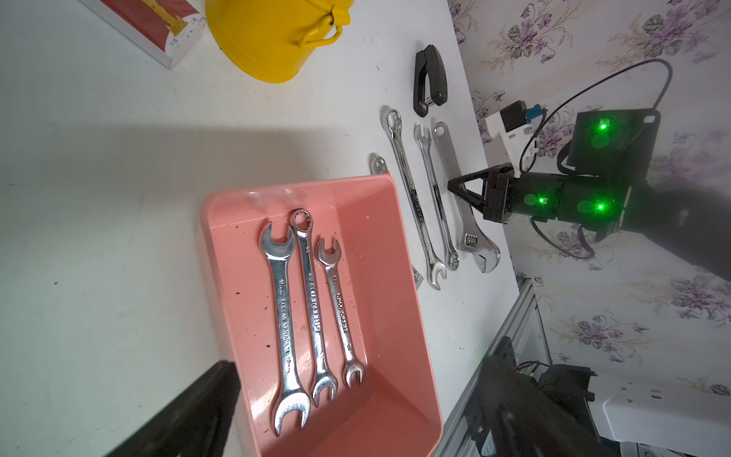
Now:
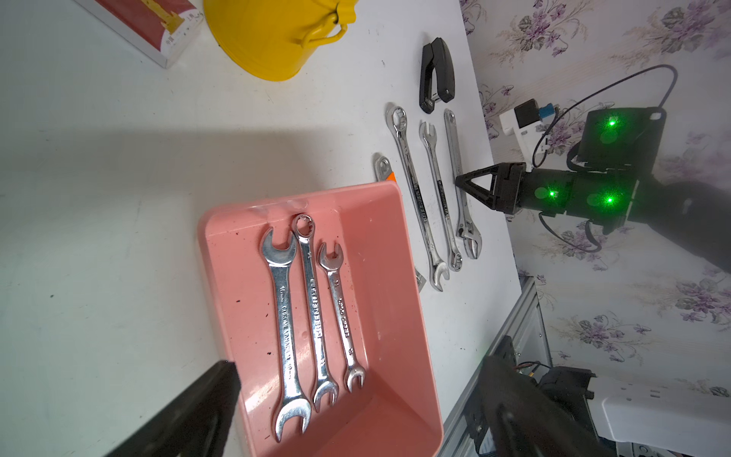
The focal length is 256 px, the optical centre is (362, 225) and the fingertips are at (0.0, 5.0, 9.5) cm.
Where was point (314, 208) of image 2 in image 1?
[312, 204]
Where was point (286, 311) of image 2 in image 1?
[284, 305]
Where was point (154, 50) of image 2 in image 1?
[159, 50]
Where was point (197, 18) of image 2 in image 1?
[199, 22]
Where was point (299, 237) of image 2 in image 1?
[297, 231]
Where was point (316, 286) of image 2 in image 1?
[315, 281]
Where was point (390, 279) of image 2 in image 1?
[388, 275]
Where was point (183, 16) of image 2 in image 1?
[187, 20]
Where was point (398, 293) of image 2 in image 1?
[396, 290]
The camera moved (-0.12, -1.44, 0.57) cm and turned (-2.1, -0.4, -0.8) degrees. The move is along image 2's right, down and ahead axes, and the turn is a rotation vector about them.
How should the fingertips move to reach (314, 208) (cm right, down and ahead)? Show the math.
In image 1: (312, 204)
Lens distortion: small
Corrected for the turn = (312, 204) rotated by (2.1, 0.4, 0.8) degrees = (314, 194)
Shift in y = 194 - 208 = -14 px
Pixels from centre = 194 - 225 = -31 px
Depth = (focal length · move down - pixels from centre · move ahead) / shift = (256 · (-1.44) - (-31) · 0.57) / (-14) = (-368.64 - (-17.67)) / (-14) = -350.97 / (-14) = 25.1 cm
Right of the camera ≈ -4.7 cm
Down from the camera ≈ -1.5 cm
From the fingertips = (right, down, depth) - fingertips = (-4.7, -1.5, 25.1) - (0.0, 5.0, 9.5) = (-4.7, -6.5, 15.6) cm
If I closed now, would that point be between the fingertips? no
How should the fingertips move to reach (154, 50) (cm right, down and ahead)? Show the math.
In image 1: (159, 50)
Lens distortion: small, but non-square pixels can throw off triangulation
Estimated depth ≈ 17.8 cm
Right of the camera ≈ -14.5 cm
Down from the camera ≈ -11.4 cm
From the fingertips = (right, down, depth) - fingertips = (-14.5, -11.4, 17.8) - (0.0, 5.0, 9.5) = (-14.5, -16.4, 8.3) cm
If I closed now, would that point be between the fingertips? no
